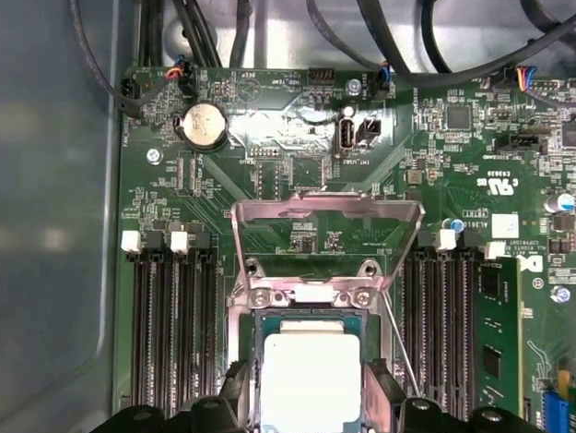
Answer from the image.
the motherboard at (x=271, y=135) z-depth - 7 inches
the socket at (x=311, y=294) distance to camera - 6 inches
distance from camera to the cpu at (x=309, y=375) - 6 inches
the spot at (x=500, y=337) z-depth - 6 inches
